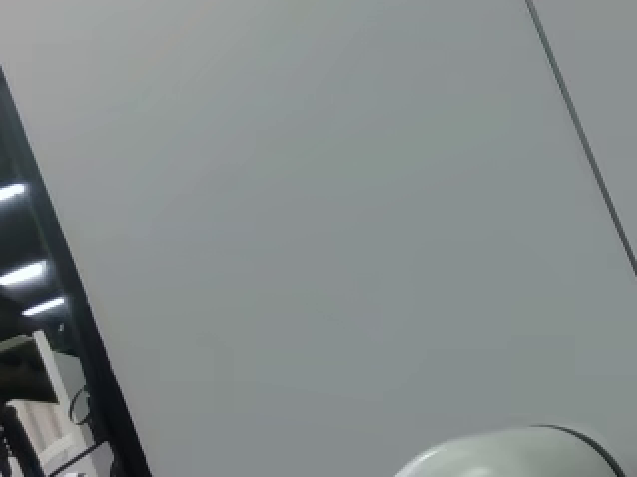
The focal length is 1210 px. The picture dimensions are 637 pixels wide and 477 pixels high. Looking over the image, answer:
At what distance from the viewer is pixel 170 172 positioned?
1.002 meters

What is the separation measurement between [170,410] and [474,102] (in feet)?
1.135

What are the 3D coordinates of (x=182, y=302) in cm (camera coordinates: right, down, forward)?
(-11.0, 5.2, 99.0)

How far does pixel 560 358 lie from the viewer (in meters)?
0.913

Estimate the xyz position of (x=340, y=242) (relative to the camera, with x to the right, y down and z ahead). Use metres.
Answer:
(0.017, 0.003, 0.962)

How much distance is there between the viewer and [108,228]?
101.1 centimetres

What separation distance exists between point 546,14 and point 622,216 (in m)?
0.167

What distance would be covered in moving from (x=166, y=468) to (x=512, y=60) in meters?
0.425

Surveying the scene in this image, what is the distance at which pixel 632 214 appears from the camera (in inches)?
35.87

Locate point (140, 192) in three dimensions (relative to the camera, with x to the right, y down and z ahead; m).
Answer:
(-0.145, -0.037, 1.007)

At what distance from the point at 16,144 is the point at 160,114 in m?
0.131

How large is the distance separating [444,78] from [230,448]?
1.112 feet

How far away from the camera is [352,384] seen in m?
0.949

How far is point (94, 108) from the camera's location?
3.355 feet

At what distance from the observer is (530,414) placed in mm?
914

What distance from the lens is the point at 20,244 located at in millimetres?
5015

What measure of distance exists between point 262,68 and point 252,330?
210 millimetres

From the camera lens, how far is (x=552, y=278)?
0.920 meters
